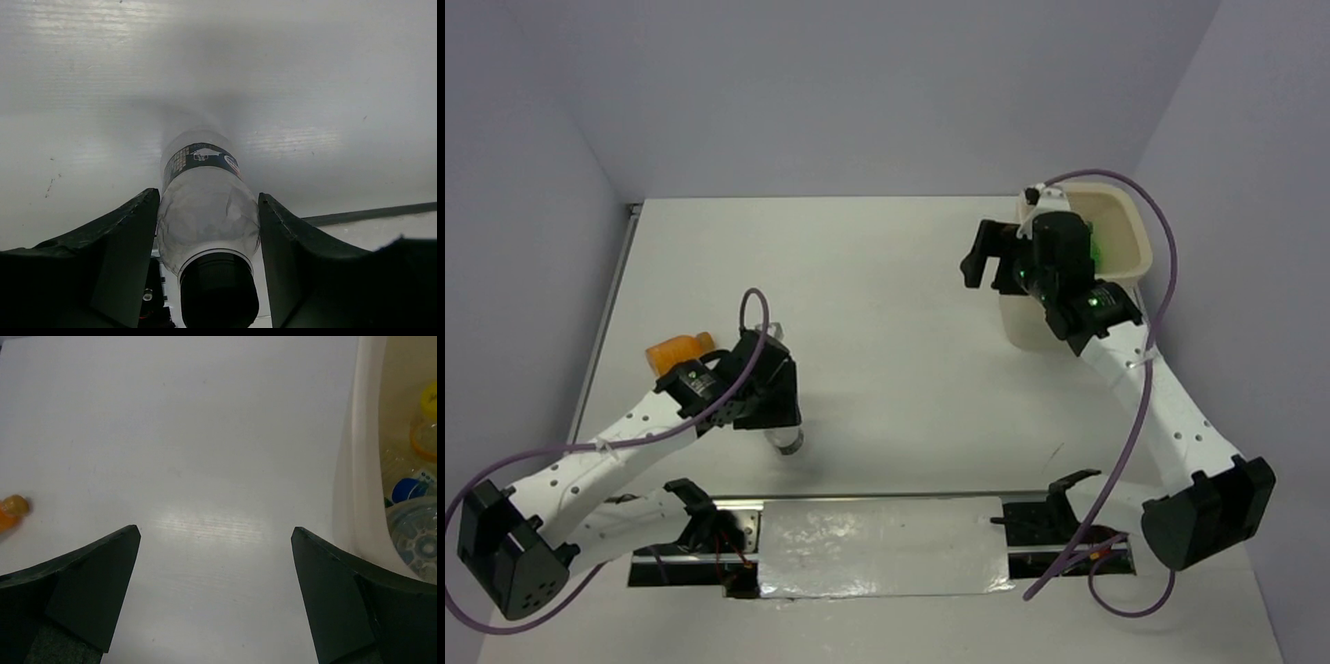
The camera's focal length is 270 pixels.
1. The yellow-capped bottle near (424, 422) is on the left or the right of the end effector?
right
2. Moving forward 3in along where it's aimed, does the hand stay short of the yellow-capped bottle near (424, 422)? True or false?
True.
